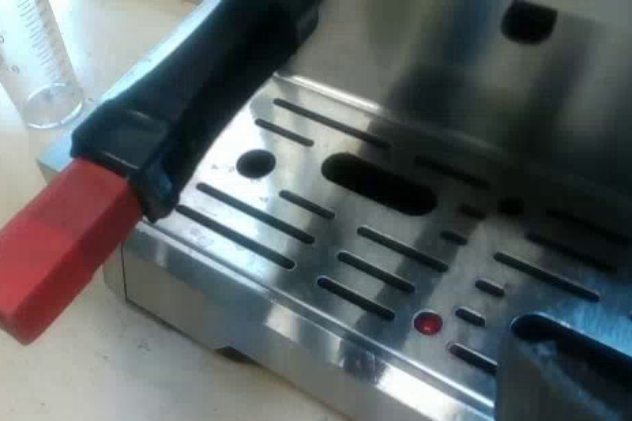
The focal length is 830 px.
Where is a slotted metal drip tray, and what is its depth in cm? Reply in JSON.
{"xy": [361, 233], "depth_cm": 35.9}
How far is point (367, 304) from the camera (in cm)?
33.8
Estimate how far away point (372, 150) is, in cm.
38.3
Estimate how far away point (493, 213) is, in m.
0.350
